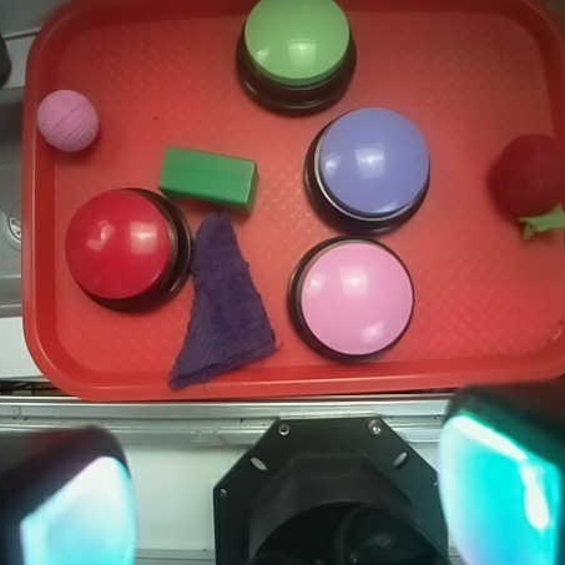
Question: The blue button at (369, 166) — how wide is it in reality? A rough figure will do. Tell me briefly.
Answer: 0.08 meters, roughly.

Question: Ignore everything else; how wide is the green block? A rough figure will do. Tell me briefly.
Answer: Maybe 0.03 meters.

Question: Estimate depth: the green block. A rough figure will do. Tell me briefly.
Answer: About 0.26 meters from the camera.

Question: In three-dimensional space, how far apart are the green block at (208, 178) and the red button at (126, 247)? A rough figure will do. Tell me briefly.
Answer: Roughly 0.07 meters.

Question: Give an estimate of the distance between the green button at (296, 48) and the purple cloth at (221, 306). A rough figure will do. Tell me briefly.
Answer: About 0.18 meters apart.

Question: Can you measure the red tray at (460, 362) to the blue button at (369, 166)? A rough figure will do. Tell me briefly.
Answer: Straight line: 0.15 meters.

